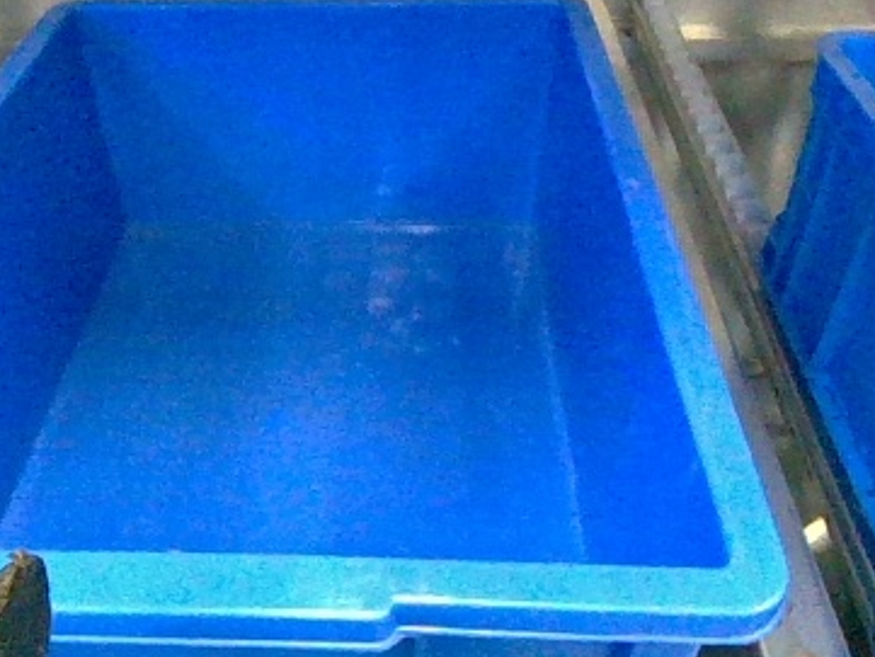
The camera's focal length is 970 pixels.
Only counting the approach direction, the box located at 216,590 is forward of the fingertip plane by 13.2cm.
To be in line with the box located at 216,590, the fingertips should slide 5.6cm left.
